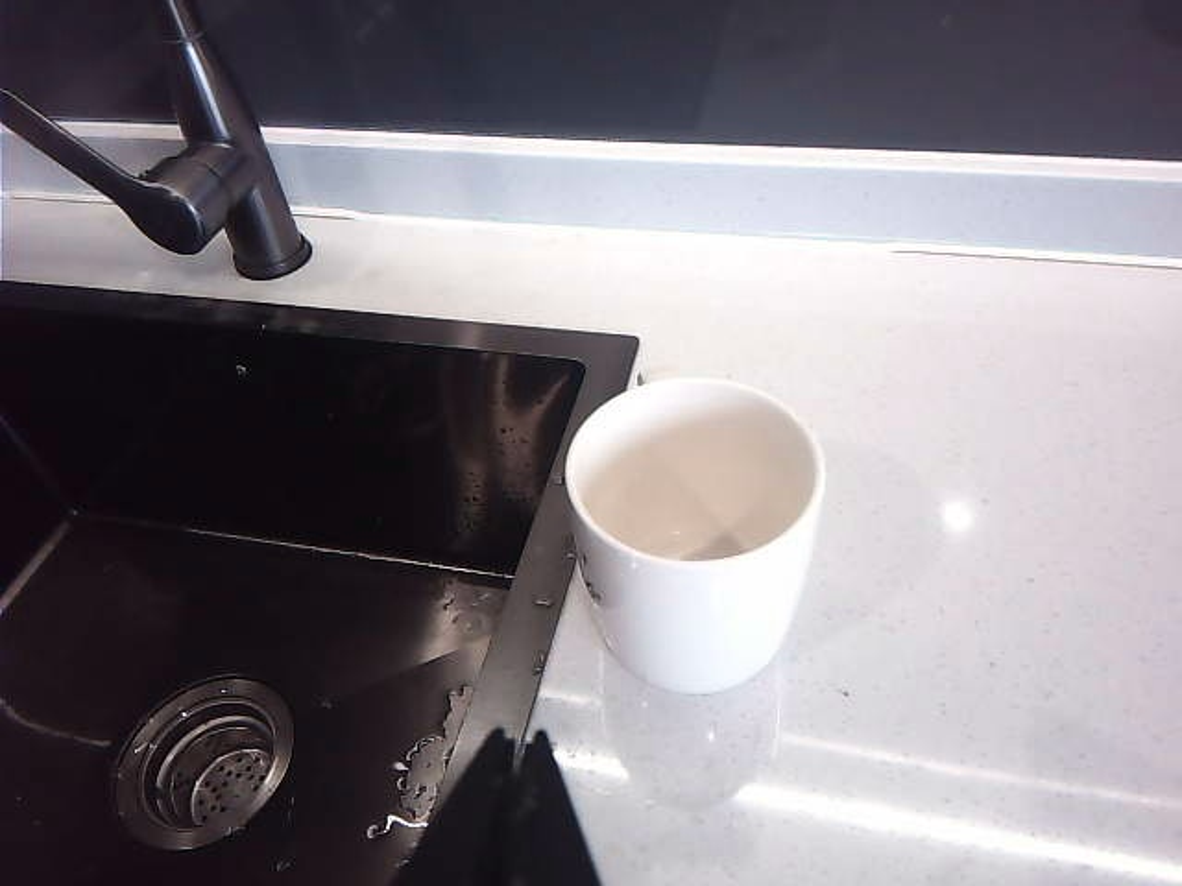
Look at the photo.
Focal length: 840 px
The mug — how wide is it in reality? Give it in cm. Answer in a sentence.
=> I'd estimate 7.8 centimetres.
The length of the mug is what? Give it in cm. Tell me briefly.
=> 11.5 centimetres, roughly.
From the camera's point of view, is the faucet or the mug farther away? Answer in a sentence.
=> That would be the faucet.
